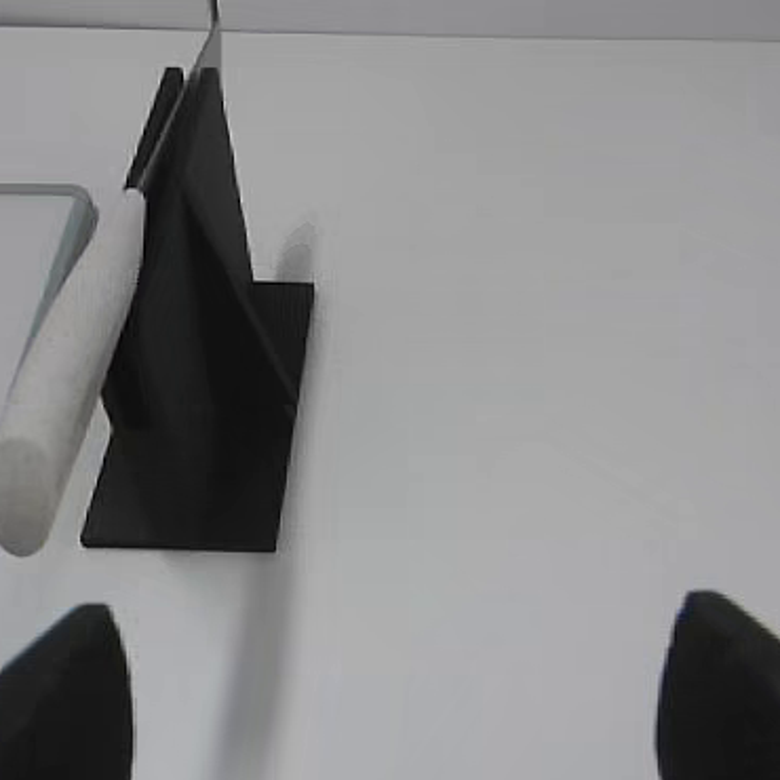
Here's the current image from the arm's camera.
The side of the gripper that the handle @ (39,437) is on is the left.
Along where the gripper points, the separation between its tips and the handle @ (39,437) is 5in.
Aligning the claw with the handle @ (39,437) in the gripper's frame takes 3in to the left and 1in down.
